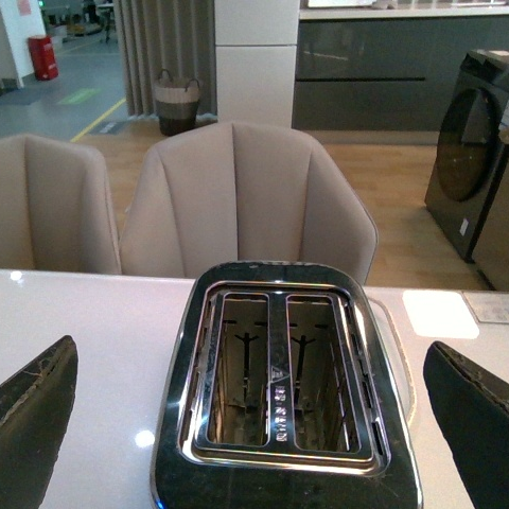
**Question:** Along the gripper's pointing direction, how far is the fingertip plane from the toaster in cm? Round it. Return JSON.
**Answer:** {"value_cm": 10}

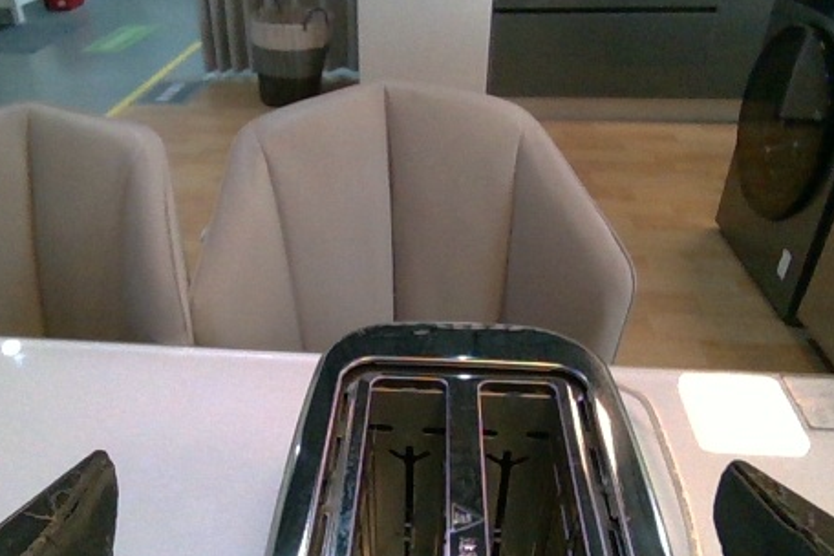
**Question:** Along the gripper's pointing direction, how far is the fingertip plane from the silver two-slot toaster in cm? Round it. Return JSON.
**Answer:** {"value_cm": 12}

